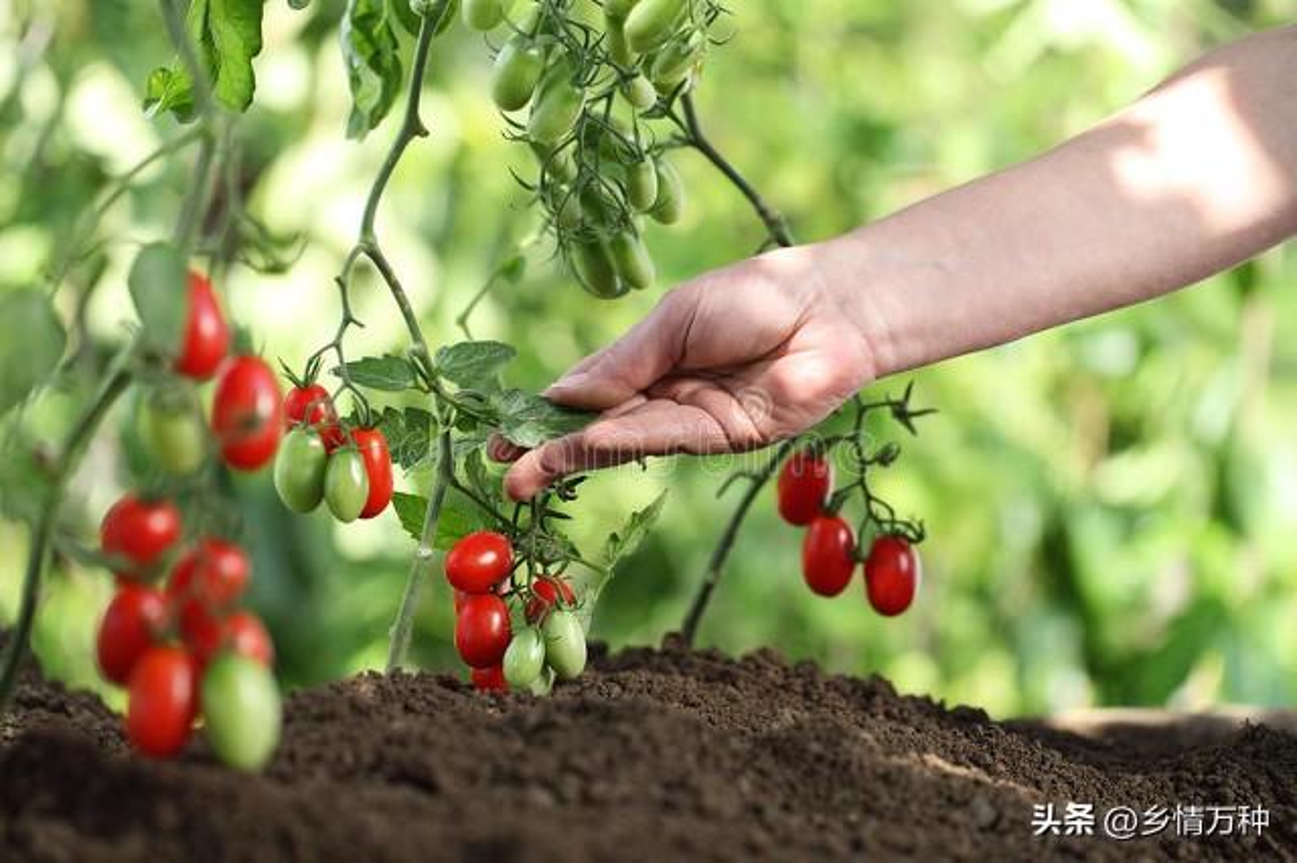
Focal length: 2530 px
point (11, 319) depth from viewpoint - 89.3 centimetres
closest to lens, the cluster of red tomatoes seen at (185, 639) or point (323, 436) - the cluster of red tomatoes seen at (185, 639)
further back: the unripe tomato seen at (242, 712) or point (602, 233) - point (602, 233)
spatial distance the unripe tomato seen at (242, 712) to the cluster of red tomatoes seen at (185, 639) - 3.8 centimetres
